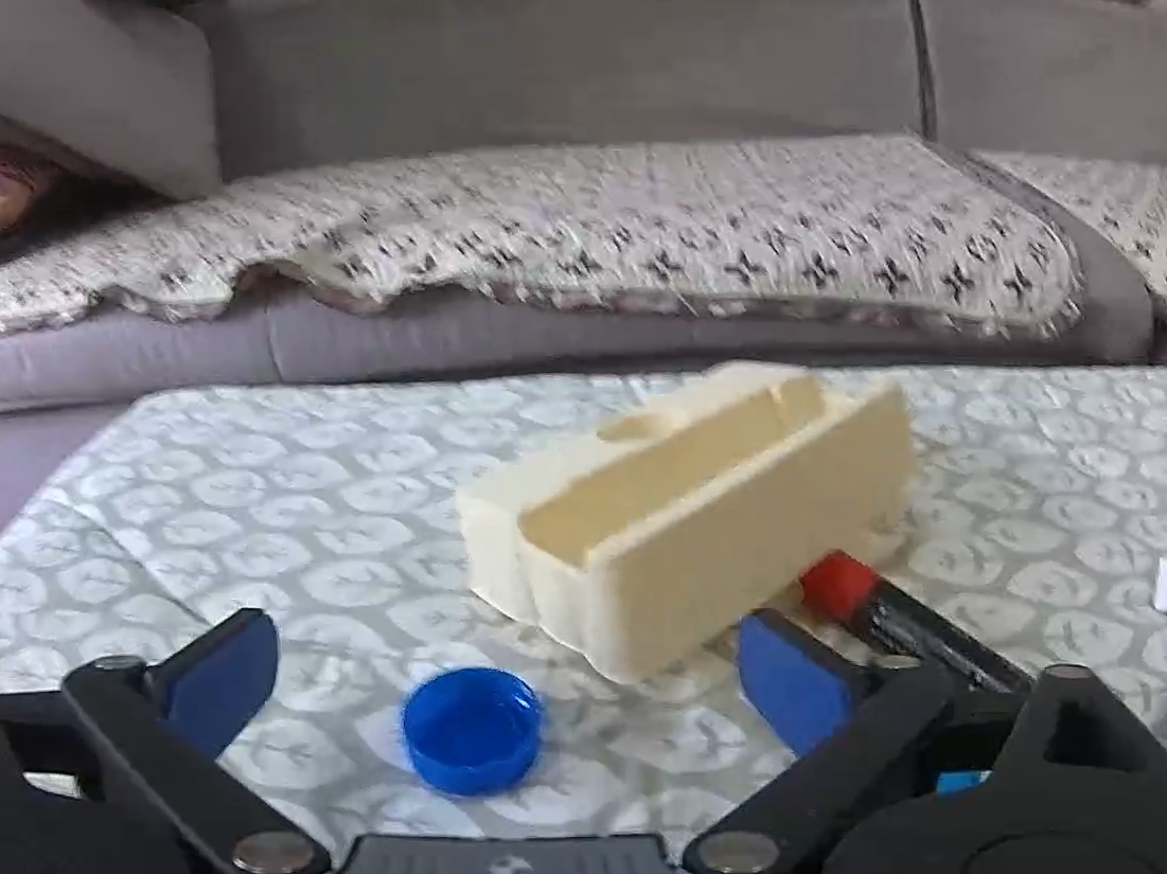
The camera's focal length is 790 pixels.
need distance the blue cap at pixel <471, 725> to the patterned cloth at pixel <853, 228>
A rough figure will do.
49 cm

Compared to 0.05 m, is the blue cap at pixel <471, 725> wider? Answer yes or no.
no

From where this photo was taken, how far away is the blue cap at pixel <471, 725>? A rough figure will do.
12 cm

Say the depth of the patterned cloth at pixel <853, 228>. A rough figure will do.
51 cm

